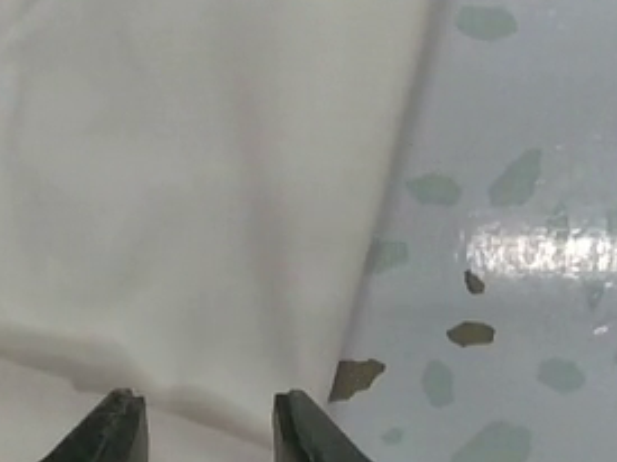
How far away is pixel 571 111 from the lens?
0.193 meters

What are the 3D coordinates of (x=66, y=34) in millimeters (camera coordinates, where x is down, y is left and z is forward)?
(-43, 53, 193)

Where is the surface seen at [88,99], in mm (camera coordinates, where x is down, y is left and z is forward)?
(-29, 50, 197)

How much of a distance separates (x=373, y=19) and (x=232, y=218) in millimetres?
53

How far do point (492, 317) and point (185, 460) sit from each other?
0.262 feet

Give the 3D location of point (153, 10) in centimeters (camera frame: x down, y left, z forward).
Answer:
(-4.7, 3.4, 19.1)

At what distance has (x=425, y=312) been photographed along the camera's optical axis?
0.206 metres

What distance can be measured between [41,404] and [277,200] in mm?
72

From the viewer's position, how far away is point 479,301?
205 millimetres

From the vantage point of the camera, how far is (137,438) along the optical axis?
12.0 cm

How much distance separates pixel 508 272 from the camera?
202 mm

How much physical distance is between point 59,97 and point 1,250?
4.0cm

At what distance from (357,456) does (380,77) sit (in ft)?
0.336

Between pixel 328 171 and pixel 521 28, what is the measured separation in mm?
49

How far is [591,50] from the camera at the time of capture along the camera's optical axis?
0.189m

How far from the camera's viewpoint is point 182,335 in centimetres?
21.1

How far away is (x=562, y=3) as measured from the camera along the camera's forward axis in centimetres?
18.7

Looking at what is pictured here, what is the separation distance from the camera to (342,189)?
0.200 meters
